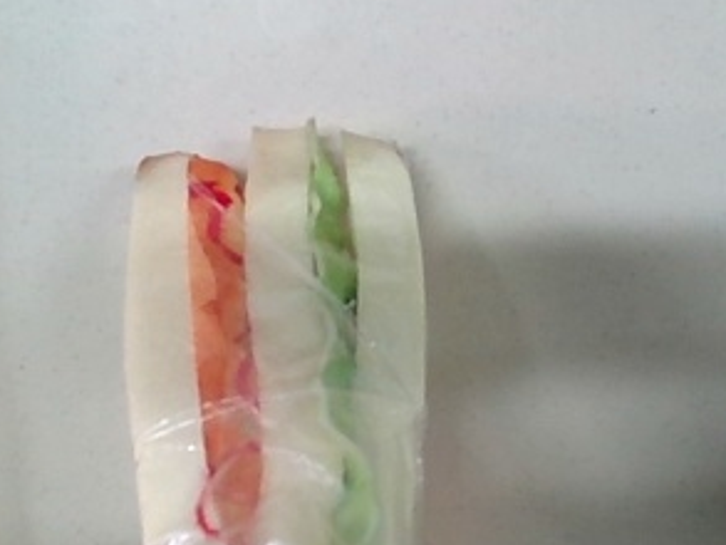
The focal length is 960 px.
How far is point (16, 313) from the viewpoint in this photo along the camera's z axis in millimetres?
206

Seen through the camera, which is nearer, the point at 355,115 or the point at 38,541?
the point at 355,115

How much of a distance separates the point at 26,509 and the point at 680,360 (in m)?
0.145

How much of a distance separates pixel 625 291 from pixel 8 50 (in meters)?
0.136

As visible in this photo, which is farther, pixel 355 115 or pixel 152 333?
pixel 355 115

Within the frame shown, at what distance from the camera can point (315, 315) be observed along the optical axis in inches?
5.35

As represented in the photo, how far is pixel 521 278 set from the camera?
197mm

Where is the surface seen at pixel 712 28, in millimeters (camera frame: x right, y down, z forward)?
(68, -48, 186)

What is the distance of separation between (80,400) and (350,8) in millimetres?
101

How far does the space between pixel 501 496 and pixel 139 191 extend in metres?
0.101

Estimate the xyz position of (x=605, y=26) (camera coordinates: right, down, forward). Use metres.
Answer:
(0.048, -0.048, 0.188)

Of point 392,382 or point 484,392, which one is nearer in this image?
point 392,382

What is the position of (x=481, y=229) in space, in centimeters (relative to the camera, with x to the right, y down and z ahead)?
(2.4, -0.9, 19.6)

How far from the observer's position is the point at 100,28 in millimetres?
195

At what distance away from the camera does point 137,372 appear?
13.1 centimetres

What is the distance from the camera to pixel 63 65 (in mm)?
197

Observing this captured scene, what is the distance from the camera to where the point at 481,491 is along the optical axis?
0.205 m

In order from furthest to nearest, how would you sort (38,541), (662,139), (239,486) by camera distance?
(38,541) → (662,139) → (239,486)

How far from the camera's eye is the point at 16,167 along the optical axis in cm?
20.1

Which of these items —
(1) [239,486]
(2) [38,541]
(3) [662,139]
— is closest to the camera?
(1) [239,486]

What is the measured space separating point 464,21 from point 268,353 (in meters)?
0.091

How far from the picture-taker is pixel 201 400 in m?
0.126

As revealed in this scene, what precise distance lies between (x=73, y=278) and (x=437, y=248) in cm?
7.7
